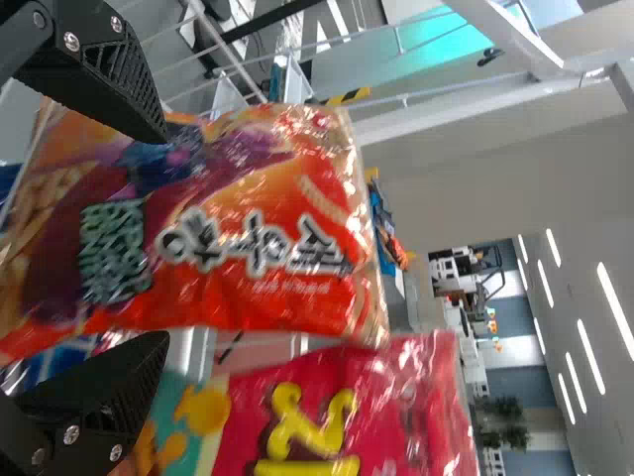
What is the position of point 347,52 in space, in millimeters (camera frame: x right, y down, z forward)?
(158, -1130, 2387)

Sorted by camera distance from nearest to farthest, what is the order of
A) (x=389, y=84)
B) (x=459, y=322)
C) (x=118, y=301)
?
1. (x=118, y=301)
2. (x=389, y=84)
3. (x=459, y=322)

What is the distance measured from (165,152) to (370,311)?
0.448 ft

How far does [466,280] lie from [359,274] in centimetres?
783.6

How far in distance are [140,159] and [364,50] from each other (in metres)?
2.394

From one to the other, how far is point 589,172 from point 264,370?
6.520ft

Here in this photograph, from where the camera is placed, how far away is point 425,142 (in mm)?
1815

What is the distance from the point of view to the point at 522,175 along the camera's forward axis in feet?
5.830

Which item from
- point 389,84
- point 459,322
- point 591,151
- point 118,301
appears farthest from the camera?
point 459,322

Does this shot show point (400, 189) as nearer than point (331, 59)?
Yes

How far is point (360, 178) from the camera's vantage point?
0.244 m

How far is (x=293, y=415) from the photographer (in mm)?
181

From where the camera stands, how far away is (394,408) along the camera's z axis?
187 millimetres

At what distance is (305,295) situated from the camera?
194 millimetres

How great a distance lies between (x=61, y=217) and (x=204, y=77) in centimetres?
219.4

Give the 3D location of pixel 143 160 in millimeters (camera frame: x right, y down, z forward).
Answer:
(-91, -39, 199)

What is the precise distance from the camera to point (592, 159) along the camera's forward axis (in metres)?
1.669

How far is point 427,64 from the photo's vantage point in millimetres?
2032

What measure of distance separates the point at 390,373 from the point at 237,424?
78 mm

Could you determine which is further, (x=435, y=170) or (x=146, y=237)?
(x=435, y=170)

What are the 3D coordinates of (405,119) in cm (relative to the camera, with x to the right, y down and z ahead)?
(6.8, -9.4, 31.4)

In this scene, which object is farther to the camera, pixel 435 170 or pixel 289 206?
pixel 435 170

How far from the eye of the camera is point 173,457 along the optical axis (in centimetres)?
17.4
